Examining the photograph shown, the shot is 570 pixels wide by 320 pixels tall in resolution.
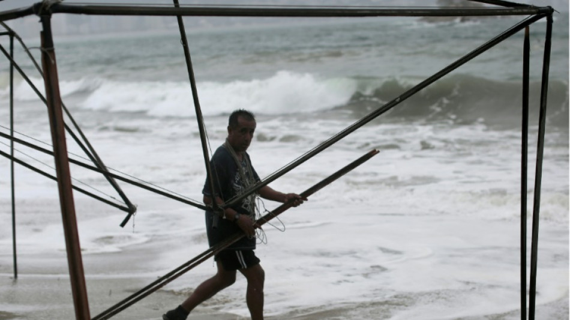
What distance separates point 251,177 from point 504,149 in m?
16.4

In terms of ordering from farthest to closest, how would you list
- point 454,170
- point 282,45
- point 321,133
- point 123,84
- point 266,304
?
point 282,45, point 123,84, point 321,133, point 454,170, point 266,304

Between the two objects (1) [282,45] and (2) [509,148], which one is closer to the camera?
(2) [509,148]

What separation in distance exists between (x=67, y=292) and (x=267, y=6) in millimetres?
4732

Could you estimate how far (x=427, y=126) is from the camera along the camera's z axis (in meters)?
29.1

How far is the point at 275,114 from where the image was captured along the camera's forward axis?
116 feet

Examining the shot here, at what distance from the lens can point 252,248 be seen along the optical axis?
7324 mm

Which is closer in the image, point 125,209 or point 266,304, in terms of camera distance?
point 125,209

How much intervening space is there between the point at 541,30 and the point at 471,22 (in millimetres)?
12717

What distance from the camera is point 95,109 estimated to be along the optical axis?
42.2 meters

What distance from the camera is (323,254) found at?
39.5 ft

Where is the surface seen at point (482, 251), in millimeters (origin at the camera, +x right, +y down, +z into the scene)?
(1656, 764, 12391)

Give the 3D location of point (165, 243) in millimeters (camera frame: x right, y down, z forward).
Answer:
(-1023, 716, 12703)

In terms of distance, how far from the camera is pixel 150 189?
6074 mm

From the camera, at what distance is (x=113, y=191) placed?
17687mm

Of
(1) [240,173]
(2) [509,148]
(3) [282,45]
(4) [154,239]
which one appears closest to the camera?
(1) [240,173]

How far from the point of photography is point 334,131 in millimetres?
29953

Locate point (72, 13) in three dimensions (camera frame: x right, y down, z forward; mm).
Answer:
(-634, -438, 4422)

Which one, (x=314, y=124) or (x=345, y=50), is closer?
(x=314, y=124)

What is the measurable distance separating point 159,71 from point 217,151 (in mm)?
50525

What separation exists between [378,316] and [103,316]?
10.6 feet

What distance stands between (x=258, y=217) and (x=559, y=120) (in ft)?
71.5

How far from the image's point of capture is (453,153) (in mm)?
22594
